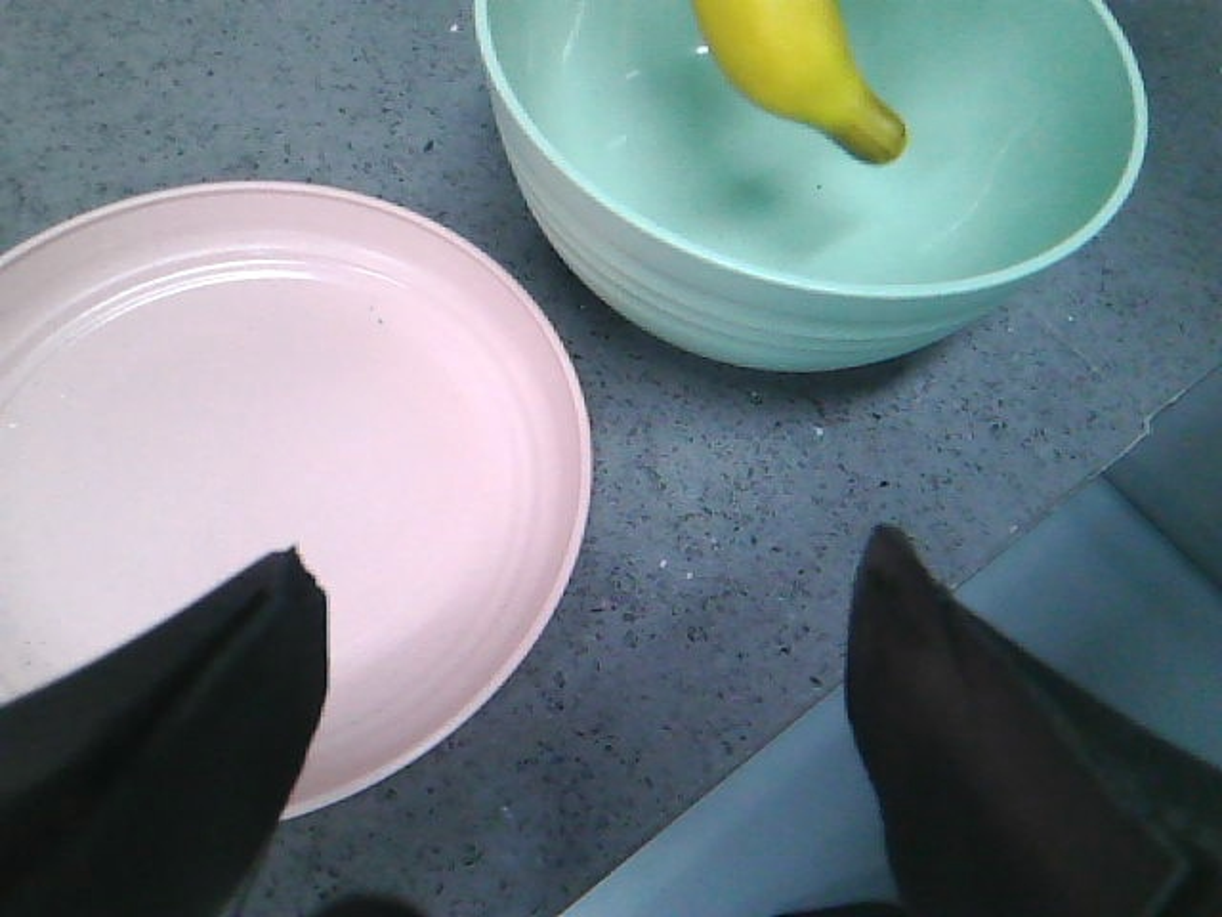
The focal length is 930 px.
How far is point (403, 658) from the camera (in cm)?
26.0
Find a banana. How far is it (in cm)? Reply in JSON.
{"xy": [783, 48], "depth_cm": 25.9}
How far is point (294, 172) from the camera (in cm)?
34.9
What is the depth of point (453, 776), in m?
0.25
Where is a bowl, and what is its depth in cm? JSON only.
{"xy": [766, 249], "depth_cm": 34.8}
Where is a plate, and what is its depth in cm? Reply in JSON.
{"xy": [252, 367], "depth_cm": 30.0}
